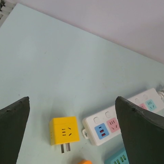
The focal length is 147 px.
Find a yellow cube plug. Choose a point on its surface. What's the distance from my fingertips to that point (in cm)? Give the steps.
Where the fingertips would meet: pixel (71, 101), depth ≈ 14.9 cm
Yellow cube plug: pixel (64, 130), depth ≈ 33.6 cm
Ahead = object depth - fingertip depth = 33.6 - 14.9 = 18.7 cm
Right of the fingertips ≈ -1.8 cm
Down from the fingertips ≈ 9.2 cm
Total distance = sqrt(ahead^2 + right^2 + down^2) = sqrt(18.7^2 + (-1.8)^2 + 9.2^2) = 20.9 cm
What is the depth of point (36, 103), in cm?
40.2
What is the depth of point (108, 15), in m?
0.52
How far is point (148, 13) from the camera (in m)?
0.48
